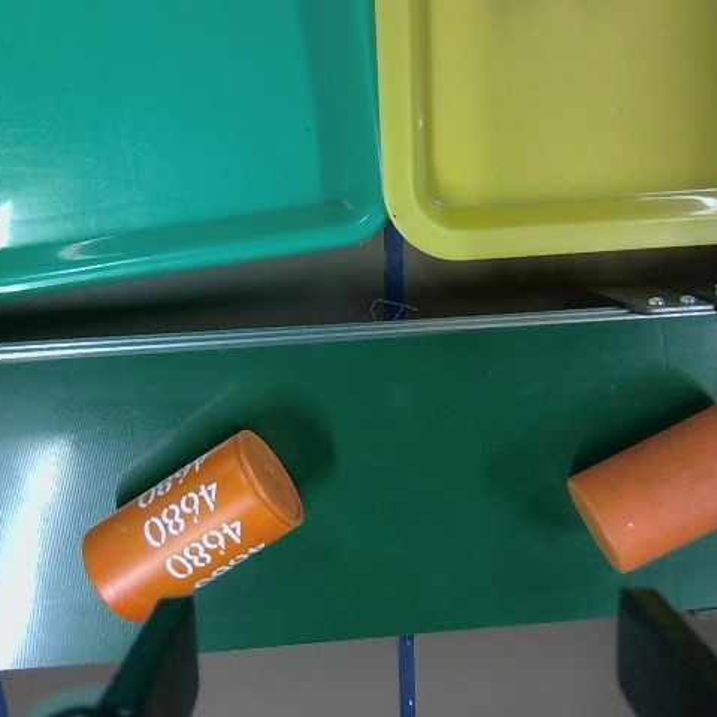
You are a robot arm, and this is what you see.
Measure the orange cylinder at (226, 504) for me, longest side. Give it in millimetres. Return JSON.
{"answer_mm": 88}

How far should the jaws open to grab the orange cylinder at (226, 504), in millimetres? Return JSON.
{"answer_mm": 45}

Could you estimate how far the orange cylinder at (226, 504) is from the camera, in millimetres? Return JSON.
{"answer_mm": 269}

